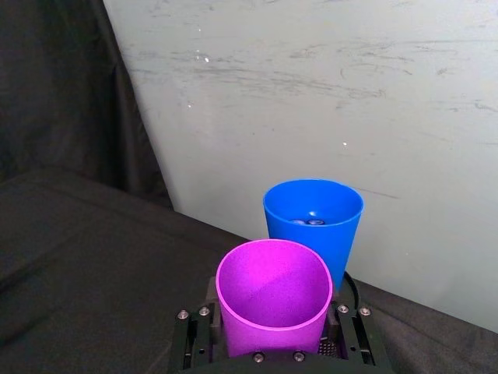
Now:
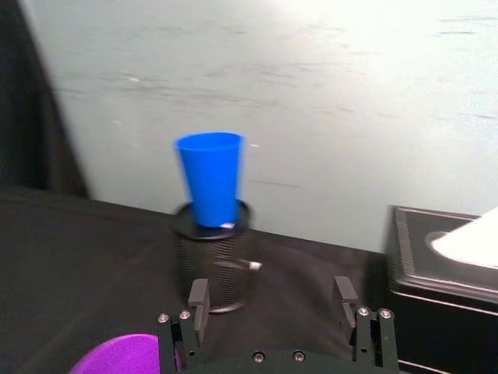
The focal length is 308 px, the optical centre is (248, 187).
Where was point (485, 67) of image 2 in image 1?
out of view
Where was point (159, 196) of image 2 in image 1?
[231, 186]
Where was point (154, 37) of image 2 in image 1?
[230, 10]
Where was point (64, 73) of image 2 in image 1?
[137, 52]
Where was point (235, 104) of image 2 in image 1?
[324, 92]
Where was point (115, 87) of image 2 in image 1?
[187, 68]
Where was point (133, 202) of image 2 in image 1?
[205, 189]
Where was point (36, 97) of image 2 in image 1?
[112, 79]
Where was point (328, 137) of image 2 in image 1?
[450, 142]
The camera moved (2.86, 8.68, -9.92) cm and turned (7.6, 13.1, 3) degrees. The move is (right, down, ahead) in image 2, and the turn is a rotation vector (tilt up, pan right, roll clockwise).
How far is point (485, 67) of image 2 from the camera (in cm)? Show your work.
In image 1: out of view, so can't triangulate
Depth by eye ≈ 48.8 cm
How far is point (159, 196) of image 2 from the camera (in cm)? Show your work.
In image 1: (231, 186)
Lens distortion: small
Without the rotation = (231, 186) rotated by (-7.6, -13.1, -3) degrees = (159, 231)
Disparity in y = 231 − 196 = 35 px
Pixels from centre = 231 − 187 = 44 px
Depth = (focal length × move down − pixels from centre × move ahead) ÷ disparity = (308 × 8.68 − 44 × (-9.92)) ÷ 35 = (2673.44 − (-436.48)) ÷ 35 = 3109.92 ÷ 35 = 88.9 cm
